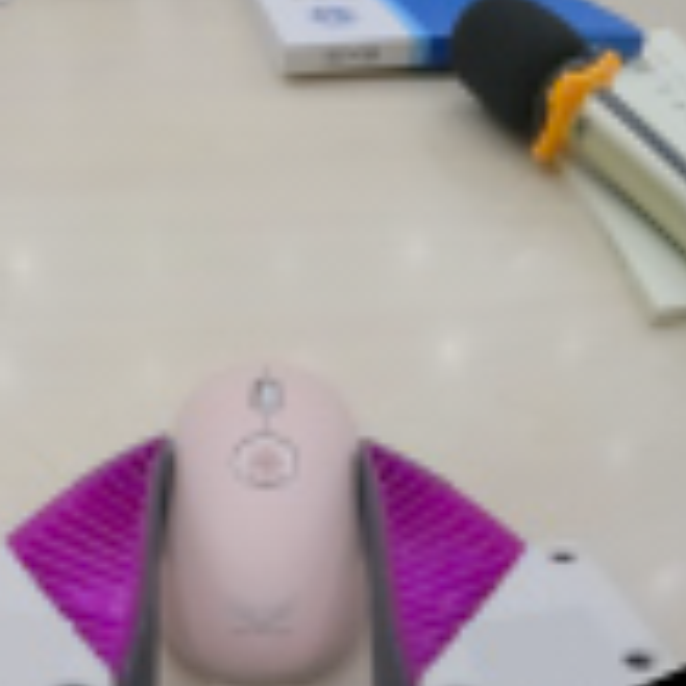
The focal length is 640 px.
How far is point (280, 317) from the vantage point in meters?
0.251

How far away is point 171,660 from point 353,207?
0.213 m

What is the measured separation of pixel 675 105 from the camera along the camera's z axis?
39.1 centimetres

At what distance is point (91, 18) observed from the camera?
398mm

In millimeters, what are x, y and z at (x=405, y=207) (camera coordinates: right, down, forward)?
(30, -64, 302)

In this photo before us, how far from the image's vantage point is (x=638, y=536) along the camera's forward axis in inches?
8.17

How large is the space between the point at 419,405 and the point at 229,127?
7.43 inches

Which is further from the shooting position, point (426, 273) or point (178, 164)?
point (178, 164)

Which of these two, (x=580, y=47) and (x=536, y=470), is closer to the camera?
(x=536, y=470)

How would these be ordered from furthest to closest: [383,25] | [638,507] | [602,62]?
[383,25]
[602,62]
[638,507]

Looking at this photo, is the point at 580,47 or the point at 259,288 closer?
the point at 259,288

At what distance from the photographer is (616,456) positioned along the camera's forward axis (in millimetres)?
228

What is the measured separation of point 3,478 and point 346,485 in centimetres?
11.6

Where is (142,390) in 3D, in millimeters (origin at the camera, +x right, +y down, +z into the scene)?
(-70, 19, 220)

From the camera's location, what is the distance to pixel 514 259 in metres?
0.289

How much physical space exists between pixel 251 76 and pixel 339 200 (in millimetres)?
126

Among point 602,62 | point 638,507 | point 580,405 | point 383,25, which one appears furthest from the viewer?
point 383,25

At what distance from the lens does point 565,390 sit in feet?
0.805

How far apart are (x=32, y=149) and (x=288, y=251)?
0.498 ft

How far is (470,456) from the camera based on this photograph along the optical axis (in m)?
0.223

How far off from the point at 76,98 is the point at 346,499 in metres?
0.293

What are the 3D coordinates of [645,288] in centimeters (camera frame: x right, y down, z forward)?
(14.2, -1.9, 27.5)

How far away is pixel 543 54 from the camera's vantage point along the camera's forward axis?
0.300m
